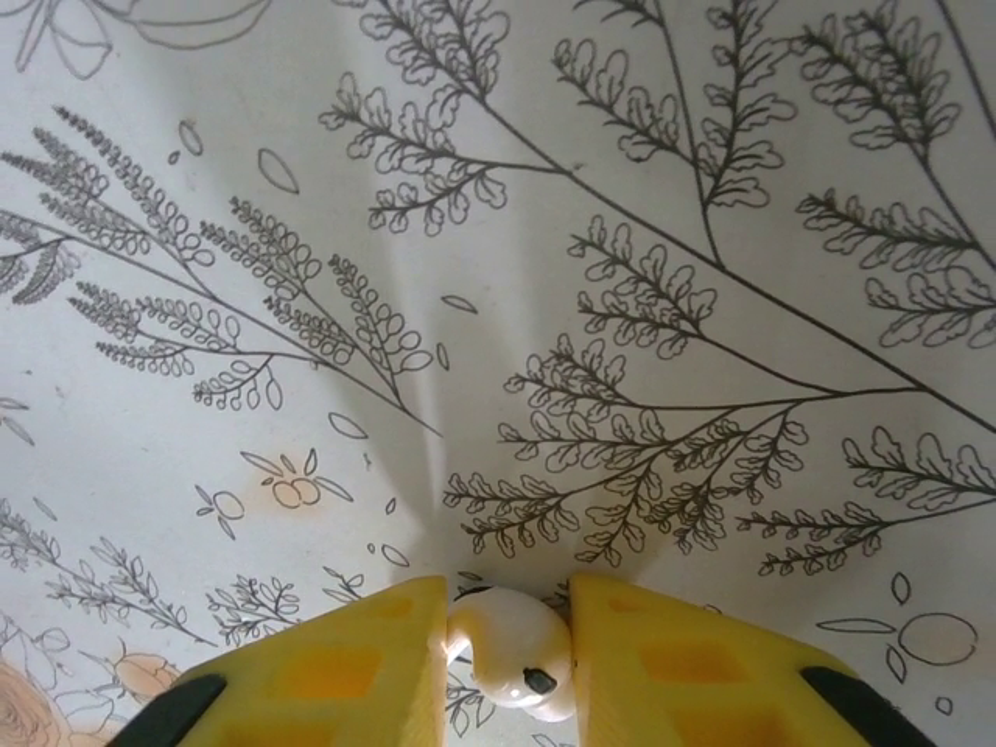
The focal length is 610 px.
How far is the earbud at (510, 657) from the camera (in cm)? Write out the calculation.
Actual size ~ 1.7 cm
Endpoints: (505, 589), (514, 709)
Size in the image = sqrt((514 - 505)**2 + (709 - 589)**2) = 120 px
Distance = focal length * actual size / size in the image = 610 * 1.7 / 120 = 8.6 cm
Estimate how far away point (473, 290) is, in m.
0.078
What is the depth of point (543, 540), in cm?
9.0
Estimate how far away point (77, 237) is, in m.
0.091
